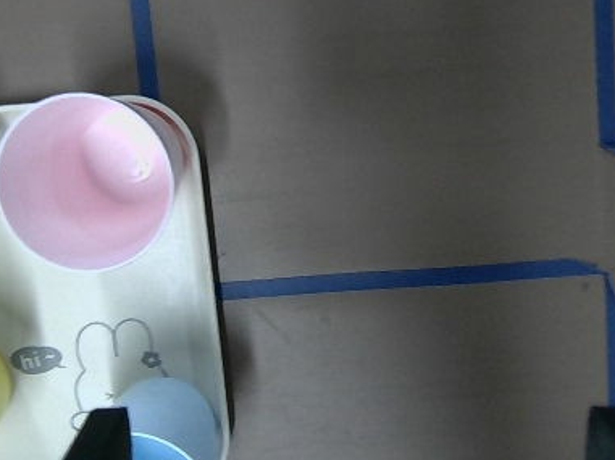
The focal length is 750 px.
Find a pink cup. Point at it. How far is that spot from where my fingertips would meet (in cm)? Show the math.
Where the fingertips would meet: pixel (365, 421), depth ≈ 16.0 cm
Pink cup: pixel (83, 167), depth ≈ 38.0 cm
Ahead = object depth - fingertip depth = 38.0 - 16.0 = 22.0 cm
Right of the fingertips ≈ -12.6 cm
Down from the fingertips ≈ -5.0 cm
Distance = √(ahead² + right² + down²) = √(22.0² + (-12.6)² + (-5.0)²) = 25.8 cm
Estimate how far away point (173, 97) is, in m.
0.378
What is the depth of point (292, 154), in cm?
38.3
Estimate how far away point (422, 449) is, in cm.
40.6
